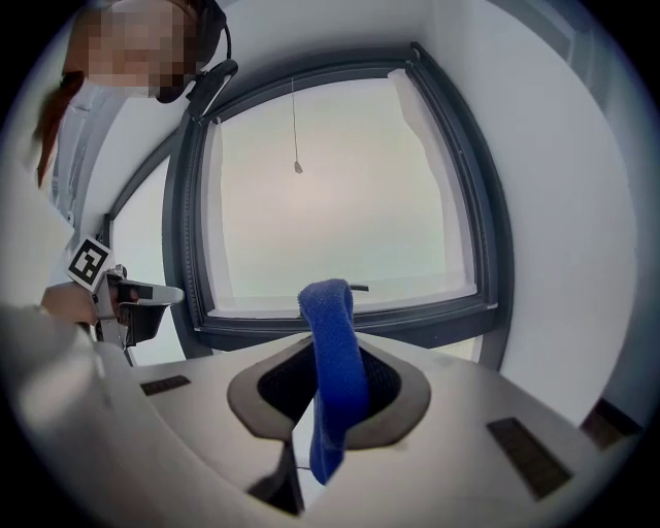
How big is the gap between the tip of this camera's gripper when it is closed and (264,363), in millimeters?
50

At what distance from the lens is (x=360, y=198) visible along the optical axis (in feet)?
1.196

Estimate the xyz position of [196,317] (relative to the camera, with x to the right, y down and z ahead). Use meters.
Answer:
(-0.425, 0.179, 0.375)

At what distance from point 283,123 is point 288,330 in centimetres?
60.9

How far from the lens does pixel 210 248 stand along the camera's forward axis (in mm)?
444

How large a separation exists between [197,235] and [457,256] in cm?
75.6

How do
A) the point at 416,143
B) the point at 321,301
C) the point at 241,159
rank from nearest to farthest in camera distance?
the point at 321,301
the point at 416,143
the point at 241,159

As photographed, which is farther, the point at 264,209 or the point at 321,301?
the point at 264,209

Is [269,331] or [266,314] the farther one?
[266,314]

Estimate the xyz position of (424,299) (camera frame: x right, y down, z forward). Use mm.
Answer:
(221, 96, 338)

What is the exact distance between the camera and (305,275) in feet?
1.301

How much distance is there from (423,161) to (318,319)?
1.483 ft

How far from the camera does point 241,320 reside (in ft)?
1.215

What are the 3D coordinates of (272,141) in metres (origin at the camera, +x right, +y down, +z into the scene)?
(-0.187, -0.368, 0.397)

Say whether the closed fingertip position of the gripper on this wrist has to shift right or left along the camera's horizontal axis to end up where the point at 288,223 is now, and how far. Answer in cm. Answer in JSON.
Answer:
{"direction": "left", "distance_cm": 11.2}

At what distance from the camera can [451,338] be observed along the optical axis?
280 mm

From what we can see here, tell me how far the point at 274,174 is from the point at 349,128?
0.820ft

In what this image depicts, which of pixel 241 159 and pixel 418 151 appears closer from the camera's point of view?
pixel 418 151

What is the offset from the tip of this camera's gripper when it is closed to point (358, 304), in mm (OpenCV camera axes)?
(71, 60, 271)

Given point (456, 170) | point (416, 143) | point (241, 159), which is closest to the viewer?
point (456, 170)

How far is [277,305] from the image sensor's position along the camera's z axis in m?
0.415

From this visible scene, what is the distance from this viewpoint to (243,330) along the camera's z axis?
355mm

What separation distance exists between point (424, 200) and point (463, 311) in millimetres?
277

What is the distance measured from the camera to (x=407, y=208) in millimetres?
347

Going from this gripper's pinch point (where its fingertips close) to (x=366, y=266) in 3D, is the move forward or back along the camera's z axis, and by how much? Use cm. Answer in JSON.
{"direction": "forward", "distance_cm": 26.4}

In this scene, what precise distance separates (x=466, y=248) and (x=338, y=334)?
0.406 meters

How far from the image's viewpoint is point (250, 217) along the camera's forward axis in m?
0.417
